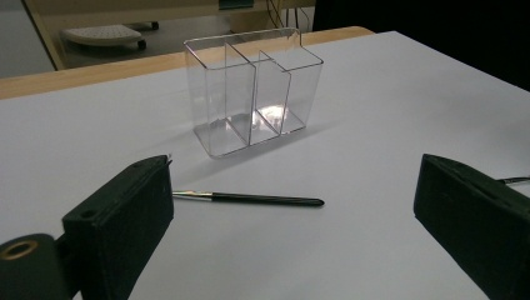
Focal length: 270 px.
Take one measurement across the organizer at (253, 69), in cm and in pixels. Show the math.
Physical size ≈ 11.2 cm
Edges: (250, 33), (264, 140)
Size in the image = √((264 - 250)² + (140 - 33)²) = 108 px
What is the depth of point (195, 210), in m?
0.23
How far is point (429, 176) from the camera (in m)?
0.09
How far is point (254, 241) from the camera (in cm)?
21.9
